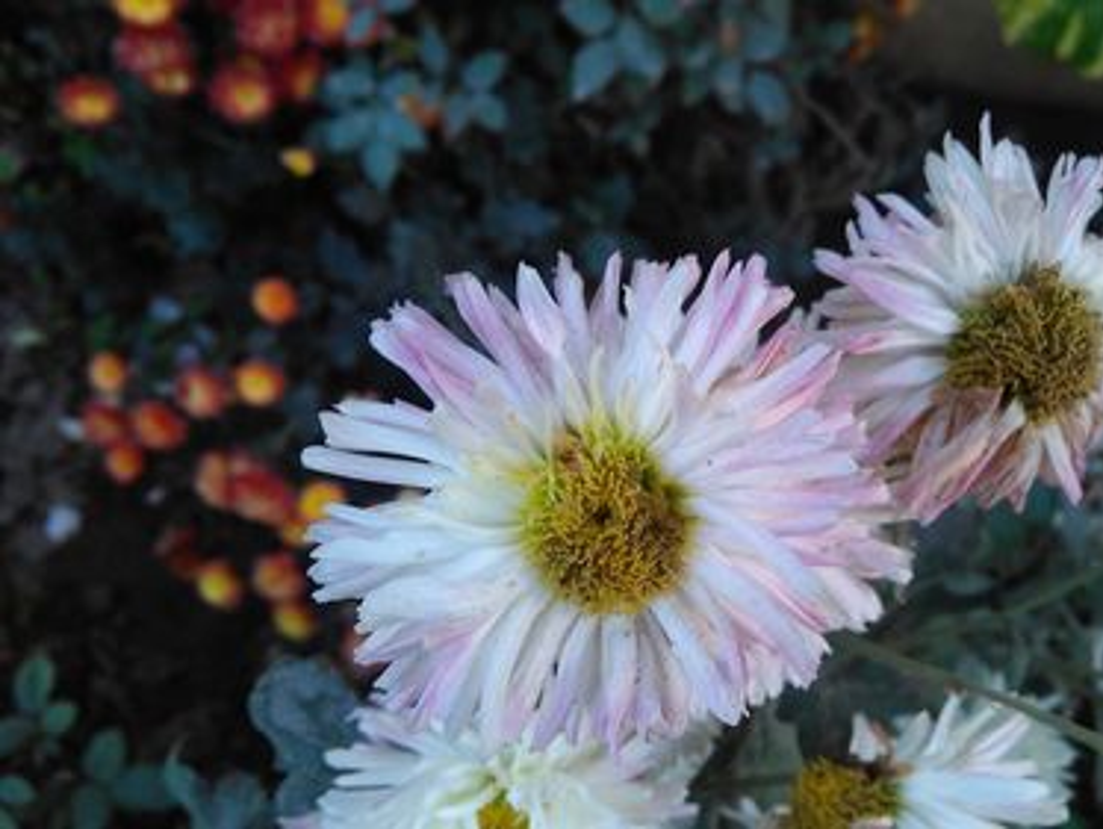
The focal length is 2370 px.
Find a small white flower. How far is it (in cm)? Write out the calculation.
Position in the image: (995, 325)
Endpoints: (930, 520), (1060, 160)
Size in the image = sqrt((1060 - 930)**2 + (520 - 160)**2) = 383 px
Physical size ~ 5.2 cm
Depth = focal length * physical size / size in the image = 2370 * 5.2 / 383 = 32.2 cm
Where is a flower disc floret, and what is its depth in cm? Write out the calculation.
Position in the image: (606, 523)
Endpoints: (570, 432), (641, 609)
Size in the image = sqrt((641 - 570)**2 + (609 - 432)**2) = 191 px
Physical size ~ 2.4 cm
Depth = focal length * physical size / size in the image = 2370 * 2.4 / 191 = 29.8 cm
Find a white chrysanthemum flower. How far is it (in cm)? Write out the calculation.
Position in the image: (606, 505)
Endpoints: (317, 553), (877, 482)
Size in the image = sqrt((877 - 317)**2 + (553 - 482)**2) = 564 px
Physical size ~ 7.0 cm
Depth = focal length * physical size / size in the image = 2370 * 7.0 / 564 = 29.4 cm
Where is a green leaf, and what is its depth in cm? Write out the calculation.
Position in the image: (302, 727)
Endpoints: (302, 662), (305, 809)
Size in the image = sqrt((305 - 302)**2 + (809 - 662)**2) = 147 px
Physical size ~ 2.4 cm
Depth = focal length * physical size / size in the image = 2370 * 2.4 / 147 = 38.7 cm
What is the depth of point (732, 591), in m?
0.293
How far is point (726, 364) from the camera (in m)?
0.289
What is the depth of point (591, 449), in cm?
30.3
